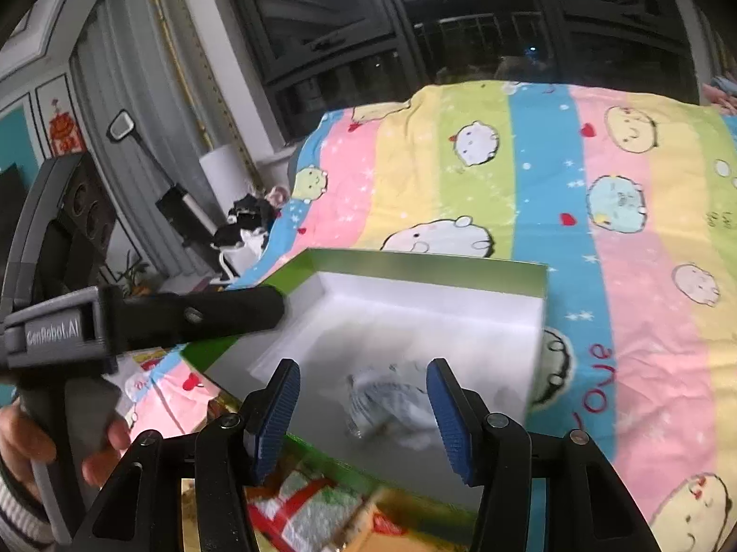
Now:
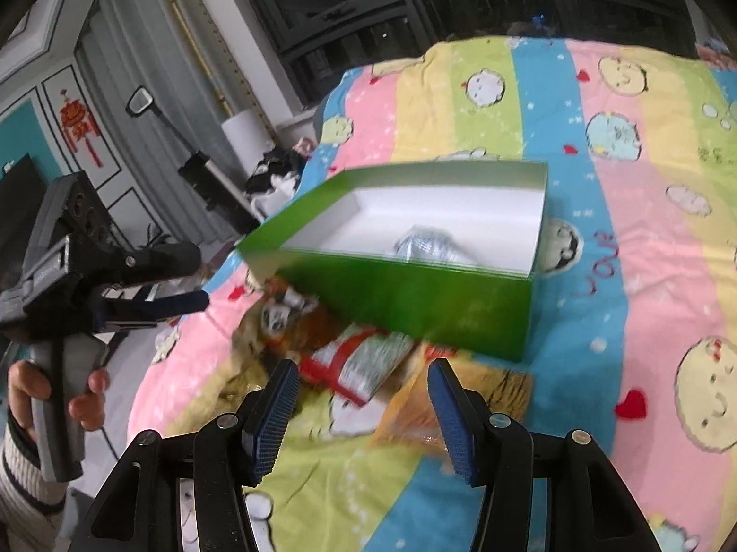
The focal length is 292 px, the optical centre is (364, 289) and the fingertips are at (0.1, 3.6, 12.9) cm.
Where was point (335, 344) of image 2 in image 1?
[278, 500]
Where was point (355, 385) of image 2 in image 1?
[298, 546]
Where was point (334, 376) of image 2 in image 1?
[278, 530]
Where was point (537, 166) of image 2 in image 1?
[535, 267]
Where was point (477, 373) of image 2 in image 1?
out of view
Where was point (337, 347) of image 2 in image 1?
[280, 504]
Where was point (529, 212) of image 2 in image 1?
[522, 321]
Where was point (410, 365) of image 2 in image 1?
[358, 520]
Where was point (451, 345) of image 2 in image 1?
[400, 523]
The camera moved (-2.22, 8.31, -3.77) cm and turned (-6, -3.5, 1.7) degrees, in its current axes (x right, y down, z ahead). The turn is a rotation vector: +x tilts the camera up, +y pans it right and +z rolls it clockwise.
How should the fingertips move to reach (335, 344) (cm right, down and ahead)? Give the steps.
Same point in image 1: (278, 500)
Lens distortion: too large to triangulate
Depth ≈ 20.0 cm
Right of the camera = (x − centre x) × depth / focal length = (335 − 364) × 20.0 / 292 = -2.0 cm
Down from the camera = (y − centre y) × depth / focal length = (344 − 289) × 20.0 / 292 = 3.8 cm
Offset = (right, down, depth) − fingertips = (-2.0, 3.8, 20.0) − (0.1, 3.6, 12.9) = (-2.1, 0.2, 7.1) cm
Would the fingertips close on that exact spot? no
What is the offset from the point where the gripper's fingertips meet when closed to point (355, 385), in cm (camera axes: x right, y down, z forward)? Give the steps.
Same point in image 1: (298, 546)
Lens distortion: too large to triangulate
Depth ≈ 17.6 cm
Right of the camera ≈ -0.5 cm
Down from the camera ≈ 6.0 cm
Offset = (right, down, depth) − fingertips = (-0.5, 6.0, 17.6) − (0.1, 3.6, 12.9) = (-0.6, 2.4, 4.7) cm
Would the fingertips close on that exact spot? no
